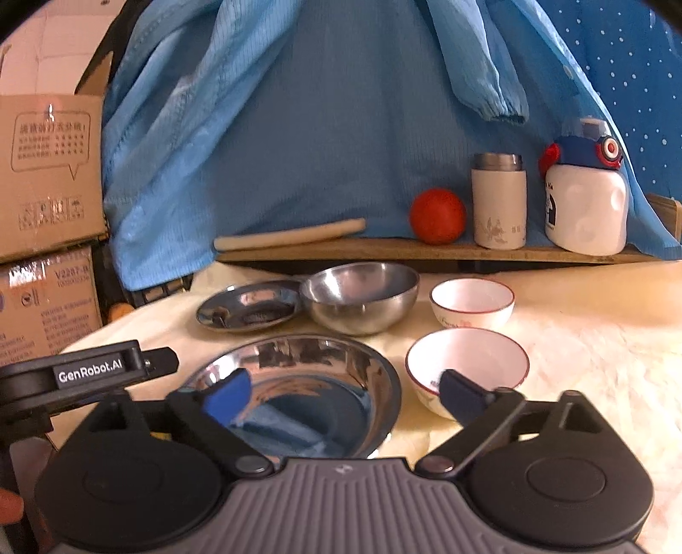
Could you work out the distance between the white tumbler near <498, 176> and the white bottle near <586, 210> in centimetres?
Roughly 10.8 centimetres.
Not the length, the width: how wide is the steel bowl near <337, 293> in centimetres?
Roughly 11.4 centimetres.
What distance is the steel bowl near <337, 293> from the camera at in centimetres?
Roughly 36.2 centimetres.
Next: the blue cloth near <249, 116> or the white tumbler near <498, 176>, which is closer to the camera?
The white tumbler.
